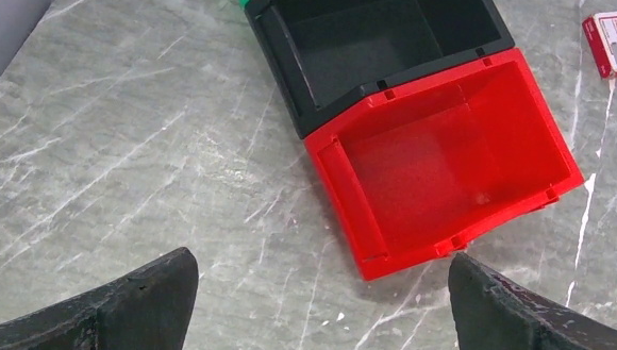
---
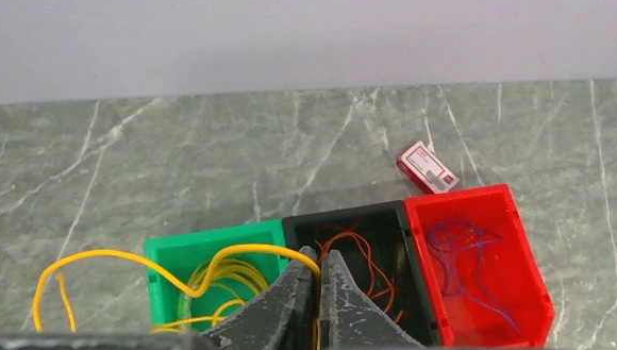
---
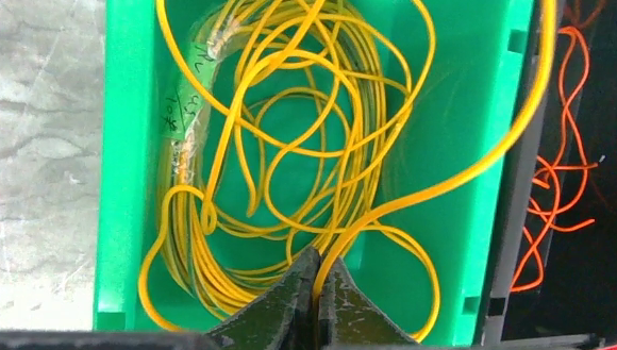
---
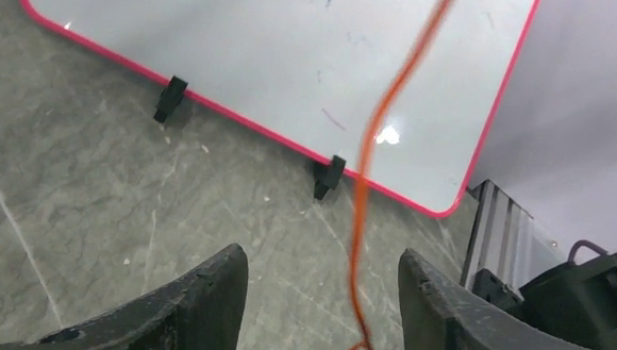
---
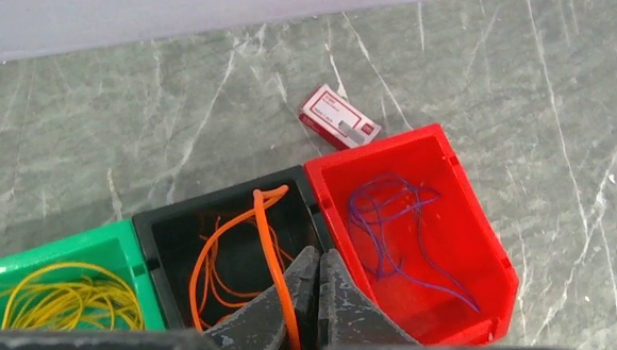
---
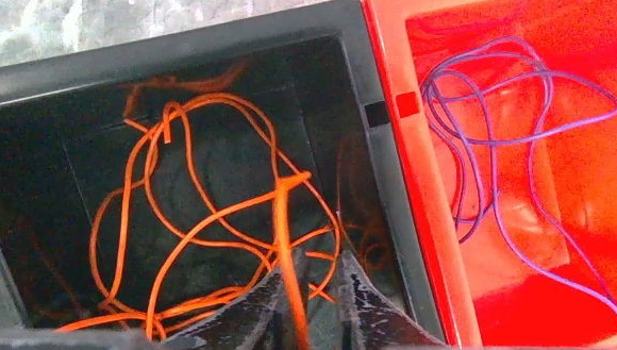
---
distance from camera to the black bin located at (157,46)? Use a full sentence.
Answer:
The camera sees the black bin located at (157,46) at a depth of 0.126 metres.
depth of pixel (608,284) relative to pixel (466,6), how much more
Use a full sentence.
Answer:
The camera's distance to pixel (608,284) is greater than its distance to pixel (466,6) by 0.071 metres.
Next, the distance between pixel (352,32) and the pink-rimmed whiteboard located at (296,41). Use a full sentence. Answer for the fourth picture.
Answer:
The distance of pixel (352,32) from the pink-rimmed whiteboard located at (296,41) is about 0.054 metres.
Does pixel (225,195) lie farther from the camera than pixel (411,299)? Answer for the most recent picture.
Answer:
yes
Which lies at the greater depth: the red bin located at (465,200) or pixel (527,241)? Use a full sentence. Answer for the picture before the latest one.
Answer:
Checking the red bin located at (465,200) against pixel (527,241), the farther from the camera turns out to be pixel (527,241).
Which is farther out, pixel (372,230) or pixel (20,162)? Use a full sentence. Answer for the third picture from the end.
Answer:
For pixel (372,230) versus pixel (20,162), the deeper object is pixel (372,230).
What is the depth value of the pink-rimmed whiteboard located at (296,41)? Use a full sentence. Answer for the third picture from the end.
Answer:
The distance from the camera to the pink-rimmed whiteboard located at (296,41) is 0.419 metres.
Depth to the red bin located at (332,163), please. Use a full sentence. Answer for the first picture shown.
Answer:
The distance between the lens and the red bin located at (332,163) is 0.344 metres.
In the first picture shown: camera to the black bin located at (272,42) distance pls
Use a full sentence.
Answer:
From where the picture was taken, the black bin located at (272,42) is about 0.374 metres away.
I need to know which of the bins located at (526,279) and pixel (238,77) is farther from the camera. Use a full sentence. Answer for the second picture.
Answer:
Of the bins located at (526,279) and pixel (238,77), the one sitting further away is pixel (238,77).
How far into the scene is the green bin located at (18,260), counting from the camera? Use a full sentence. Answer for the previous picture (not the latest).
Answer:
From the lens, the green bin located at (18,260) is about 0.281 metres away.
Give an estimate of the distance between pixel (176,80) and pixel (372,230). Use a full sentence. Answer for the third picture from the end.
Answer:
The vector from pixel (176,80) to pixel (372,230) has a length of 0.226 metres.
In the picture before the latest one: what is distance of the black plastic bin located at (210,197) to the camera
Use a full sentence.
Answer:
The range from the camera to the black plastic bin located at (210,197) is 0.315 metres.
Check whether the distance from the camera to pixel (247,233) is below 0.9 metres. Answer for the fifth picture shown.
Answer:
yes
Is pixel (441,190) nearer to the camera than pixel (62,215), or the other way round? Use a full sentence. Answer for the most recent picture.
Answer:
In the comparison between pixel (62,215) and pixel (441,190), the closer to the camera is pixel (441,190).
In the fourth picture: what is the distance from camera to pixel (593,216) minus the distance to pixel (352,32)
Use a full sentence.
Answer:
Behind pixel (352,32), at a greater camera distance, sits pixel (593,216), by 0.186 metres.
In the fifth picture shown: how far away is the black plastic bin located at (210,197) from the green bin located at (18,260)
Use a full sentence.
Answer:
The straight-line distance between the green bin located at (18,260) and the black plastic bin located at (210,197) is 0.118 metres.
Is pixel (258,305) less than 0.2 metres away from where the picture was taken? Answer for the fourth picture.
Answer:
no
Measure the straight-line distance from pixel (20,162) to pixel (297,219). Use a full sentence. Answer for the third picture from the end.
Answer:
The distance of pixel (20,162) from pixel (297,219) is about 0.208 metres.
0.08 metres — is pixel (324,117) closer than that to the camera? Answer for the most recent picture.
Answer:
no
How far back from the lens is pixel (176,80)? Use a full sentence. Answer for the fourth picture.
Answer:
Along the camera's viewing axis, pixel (176,80) is 0.377 metres out.
